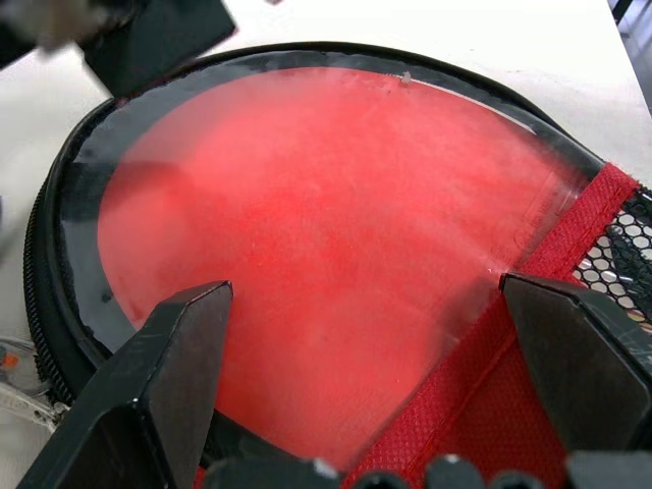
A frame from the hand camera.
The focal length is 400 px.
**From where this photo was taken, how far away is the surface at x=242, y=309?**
About 0.107 meters

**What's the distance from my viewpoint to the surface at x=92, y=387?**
About 0.060 meters

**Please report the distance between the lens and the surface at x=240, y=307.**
About 0.107 meters

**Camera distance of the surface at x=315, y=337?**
About 0.104 meters

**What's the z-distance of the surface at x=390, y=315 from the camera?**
About 0.108 meters

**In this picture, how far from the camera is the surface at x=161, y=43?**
About 0.112 meters

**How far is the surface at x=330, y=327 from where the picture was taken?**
About 0.105 meters

